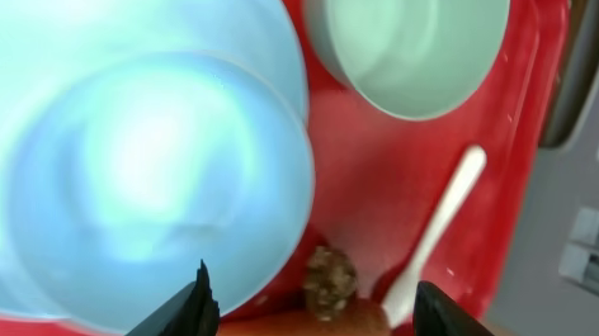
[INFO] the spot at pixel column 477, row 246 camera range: 34 centimetres.
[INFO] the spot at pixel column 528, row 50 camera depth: 31 centimetres.
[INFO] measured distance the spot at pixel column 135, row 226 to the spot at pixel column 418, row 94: 17 centimetres.
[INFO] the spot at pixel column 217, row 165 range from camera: 22 centimetres.
